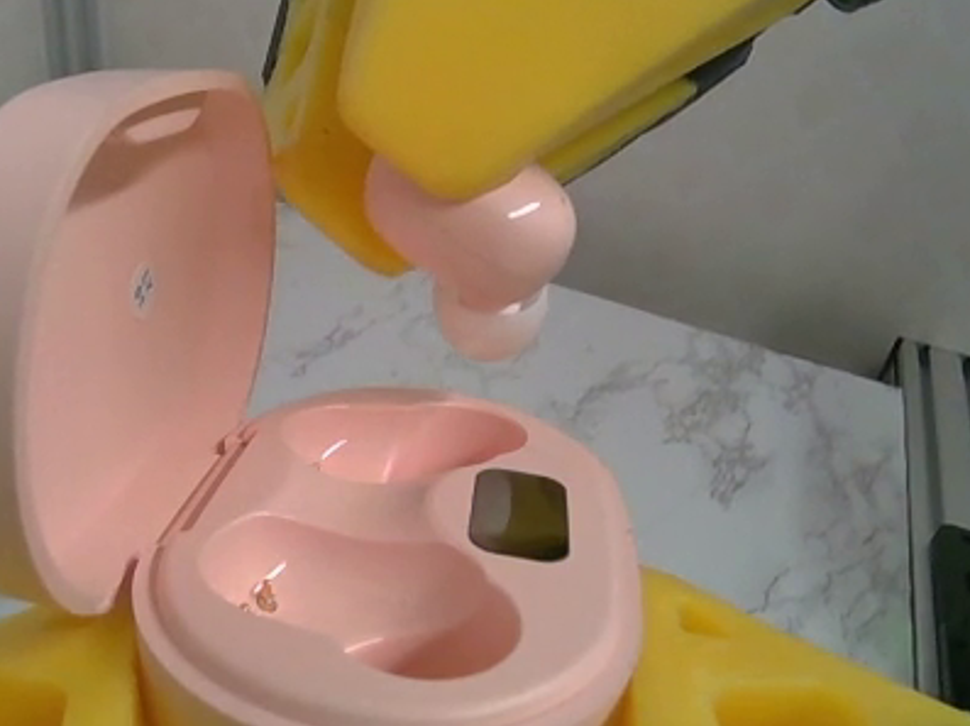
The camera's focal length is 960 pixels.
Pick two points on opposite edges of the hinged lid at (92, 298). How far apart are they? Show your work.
True size ≈ 4.2 cm
Edges: (18, 596), (149, 72)
Size in pixels = √((149 − 18)² + (596 − 72)²) = 540 px
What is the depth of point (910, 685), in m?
0.447
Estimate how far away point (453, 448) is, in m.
0.103
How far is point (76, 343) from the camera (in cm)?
8.0
